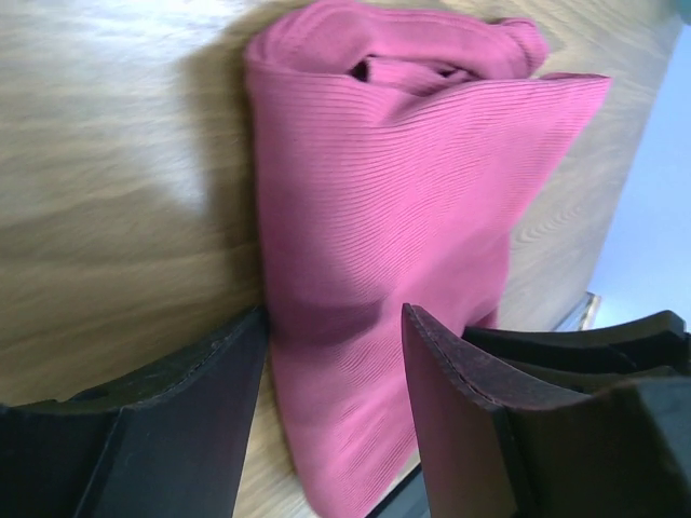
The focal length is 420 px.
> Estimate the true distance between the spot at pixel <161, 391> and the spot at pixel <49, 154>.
0.057 m or so.
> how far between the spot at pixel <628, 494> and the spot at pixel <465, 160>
About 0.144 m.
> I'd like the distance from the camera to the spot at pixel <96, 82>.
About 0.091 m from the camera.
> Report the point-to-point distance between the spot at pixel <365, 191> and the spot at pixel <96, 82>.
Close to 0.071 m.
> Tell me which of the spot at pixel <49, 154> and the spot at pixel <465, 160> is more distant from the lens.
The spot at pixel <465, 160> is farther.
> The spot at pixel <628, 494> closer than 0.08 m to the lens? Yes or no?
Yes
